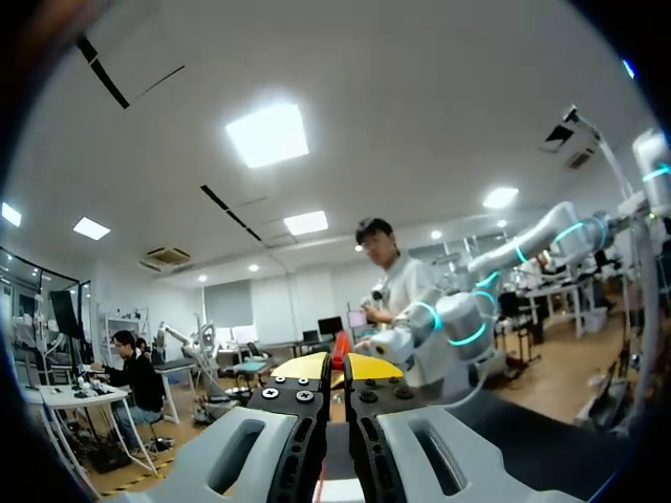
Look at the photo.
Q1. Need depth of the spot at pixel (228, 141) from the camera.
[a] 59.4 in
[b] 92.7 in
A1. [a]

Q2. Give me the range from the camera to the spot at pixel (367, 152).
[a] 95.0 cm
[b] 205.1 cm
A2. [b]

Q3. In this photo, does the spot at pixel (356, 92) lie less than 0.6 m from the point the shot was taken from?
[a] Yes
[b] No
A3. [b]

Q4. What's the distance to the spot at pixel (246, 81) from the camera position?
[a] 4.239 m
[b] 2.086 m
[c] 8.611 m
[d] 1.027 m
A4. [d]

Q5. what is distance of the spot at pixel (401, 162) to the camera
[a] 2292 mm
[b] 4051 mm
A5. [a]

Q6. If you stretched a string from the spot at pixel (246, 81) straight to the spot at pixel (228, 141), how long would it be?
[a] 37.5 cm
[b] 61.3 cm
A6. [b]

